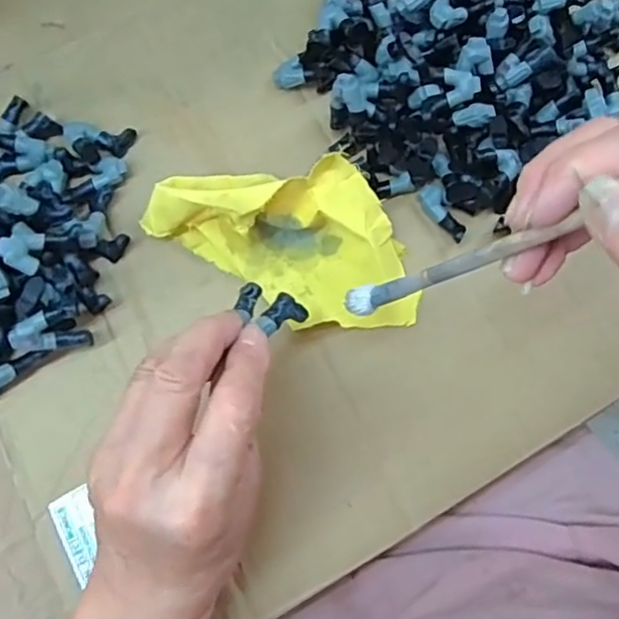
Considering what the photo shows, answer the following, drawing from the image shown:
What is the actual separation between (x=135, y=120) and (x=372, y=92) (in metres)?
0.15

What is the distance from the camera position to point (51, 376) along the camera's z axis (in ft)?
1.21

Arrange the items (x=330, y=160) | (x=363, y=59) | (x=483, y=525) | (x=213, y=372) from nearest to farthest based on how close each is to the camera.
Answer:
(x=213, y=372) → (x=330, y=160) → (x=363, y=59) → (x=483, y=525)

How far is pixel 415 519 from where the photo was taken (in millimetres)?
352

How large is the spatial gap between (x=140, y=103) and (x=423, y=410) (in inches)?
10.38

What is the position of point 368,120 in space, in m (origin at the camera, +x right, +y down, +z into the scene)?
(0.038, -0.119, 0.360)

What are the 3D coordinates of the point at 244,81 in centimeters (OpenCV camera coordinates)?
(-4.2, -15.4, 39.1)

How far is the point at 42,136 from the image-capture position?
0.38 meters

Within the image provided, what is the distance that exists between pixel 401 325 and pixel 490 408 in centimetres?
7.1

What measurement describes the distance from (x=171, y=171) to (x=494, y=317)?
222 millimetres

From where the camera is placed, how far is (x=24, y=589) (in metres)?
0.36

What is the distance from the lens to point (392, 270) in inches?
14.08

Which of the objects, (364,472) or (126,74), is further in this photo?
(126,74)

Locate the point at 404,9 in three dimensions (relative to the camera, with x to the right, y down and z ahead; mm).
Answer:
(60, -189, 352)

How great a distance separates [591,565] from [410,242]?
0.812 feet

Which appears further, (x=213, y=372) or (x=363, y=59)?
(x=363, y=59)

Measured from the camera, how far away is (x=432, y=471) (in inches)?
13.98

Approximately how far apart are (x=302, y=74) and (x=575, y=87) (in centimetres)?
17.2

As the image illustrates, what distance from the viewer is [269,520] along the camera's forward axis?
35.4 centimetres

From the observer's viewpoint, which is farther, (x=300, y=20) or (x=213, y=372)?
(x=300, y=20)

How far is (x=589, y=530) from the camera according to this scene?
0.42 meters

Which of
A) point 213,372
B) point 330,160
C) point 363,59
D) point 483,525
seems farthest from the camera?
point 483,525

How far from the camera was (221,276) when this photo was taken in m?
0.37
